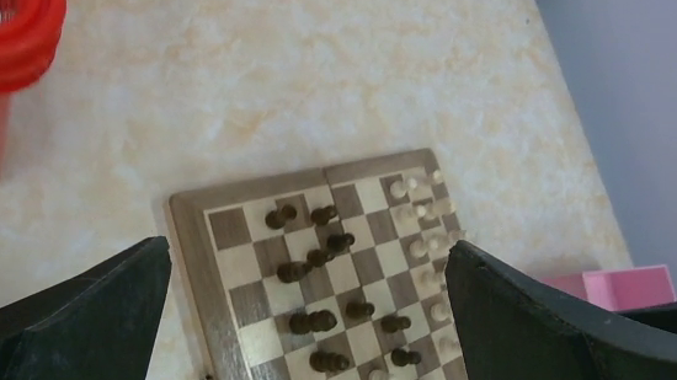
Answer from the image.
In the picture, does the board located at [230, 252] sit to the left or to the right of the jaws of the gripper? Return JSON.

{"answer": "left"}

Are the fingertips left or right of the dark pawn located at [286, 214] from this viewpoint? Return JSON.

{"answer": "right"}

